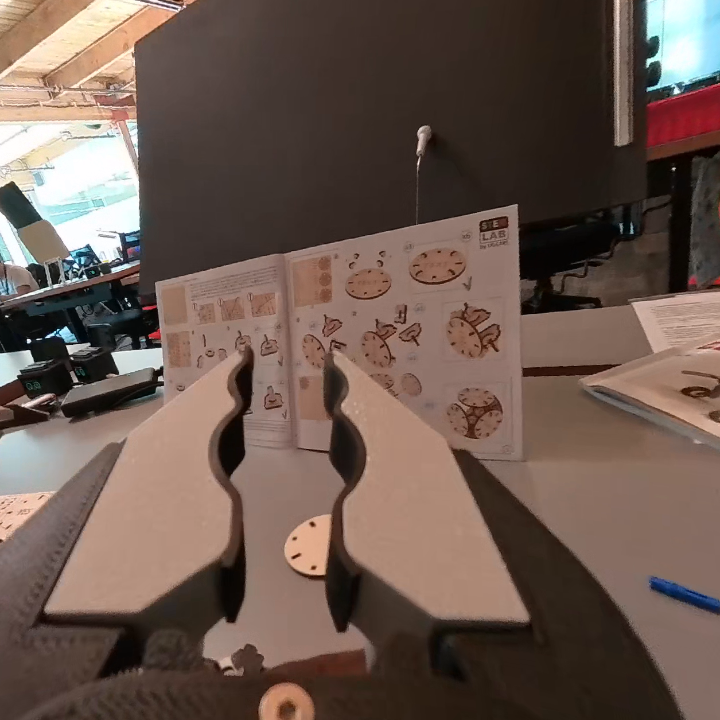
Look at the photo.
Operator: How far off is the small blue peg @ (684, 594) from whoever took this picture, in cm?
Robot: 21.5 centimetres
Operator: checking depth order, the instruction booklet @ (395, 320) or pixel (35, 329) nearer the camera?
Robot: The instruction booklet @ (395, 320)
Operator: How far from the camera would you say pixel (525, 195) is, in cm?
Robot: 33.9 centimetres
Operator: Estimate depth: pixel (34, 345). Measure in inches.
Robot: 28.8 inches
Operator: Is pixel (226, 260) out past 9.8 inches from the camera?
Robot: Yep
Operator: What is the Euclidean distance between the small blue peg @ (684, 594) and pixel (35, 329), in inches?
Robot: 163.6 inches
